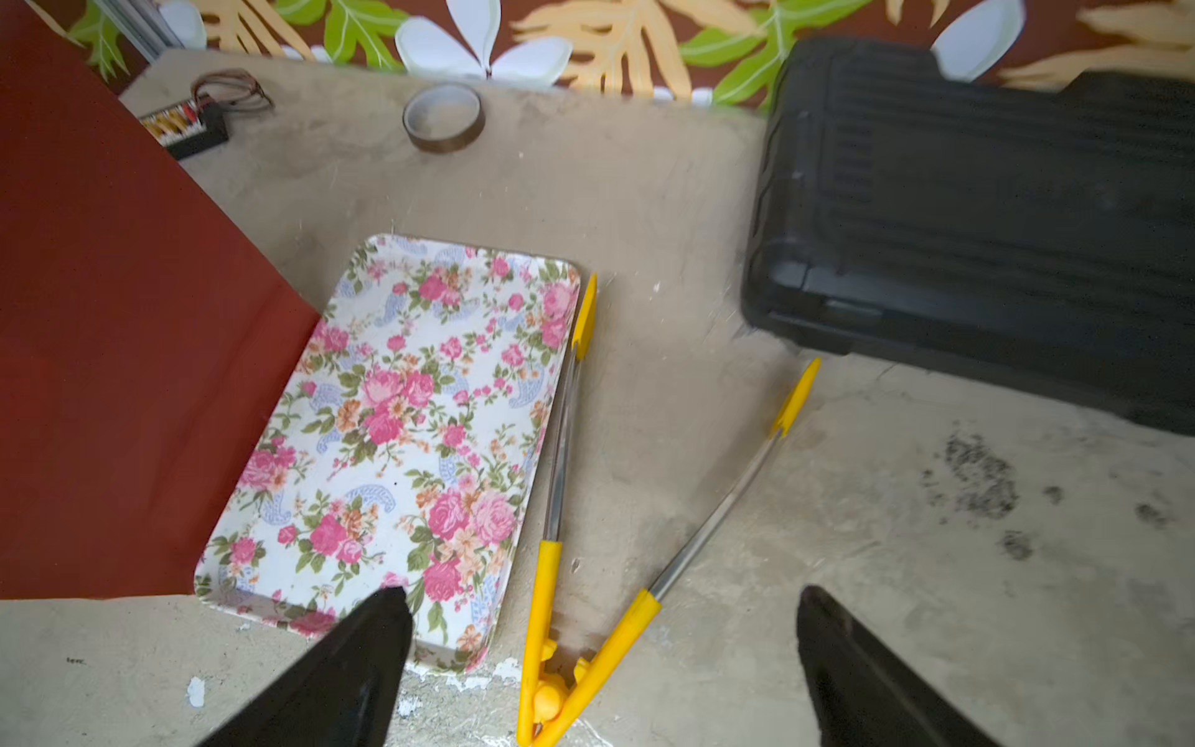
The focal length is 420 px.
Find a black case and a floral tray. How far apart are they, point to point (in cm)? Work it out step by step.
Black case: pixel (973, 224), depth ≈ 29.4 cm
Floral tray: pixel (388, 475), depth ≈ 31.6 cm
Difference in the image plane ≈ 45.4 cm
Depth difference = 31.6 - 29.4 = 2.2 cm
Straight-line distance = √(difference in the image plane² + depth difference²) = √(45.4² + 2.2²) = 45.5 cm
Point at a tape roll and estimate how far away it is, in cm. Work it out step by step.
Location: (442, 115)
Opposite edges: (405, 129), (481, 107)
Span in the image = √((481 - 405)² + (129 - 107)²) = 79 px
Real span ≈ 8.7 cm
Depth = focal length × real span / span in the image = 420 × 8.7 / 79 = 46.3 cm
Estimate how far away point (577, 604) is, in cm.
28.2
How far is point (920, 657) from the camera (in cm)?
26.1
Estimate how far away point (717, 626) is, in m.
0.27
